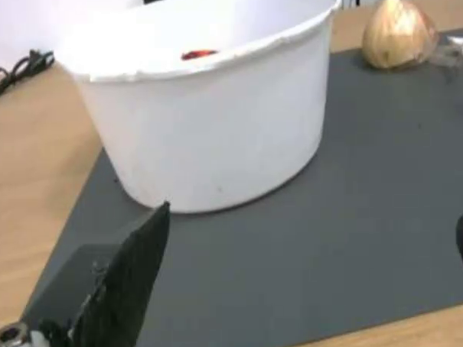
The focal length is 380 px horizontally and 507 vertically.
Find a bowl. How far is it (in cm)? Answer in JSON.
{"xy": [210, 95], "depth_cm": 22.5}
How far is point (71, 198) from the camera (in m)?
0.316
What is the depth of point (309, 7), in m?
0.335
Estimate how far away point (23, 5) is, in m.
0.668
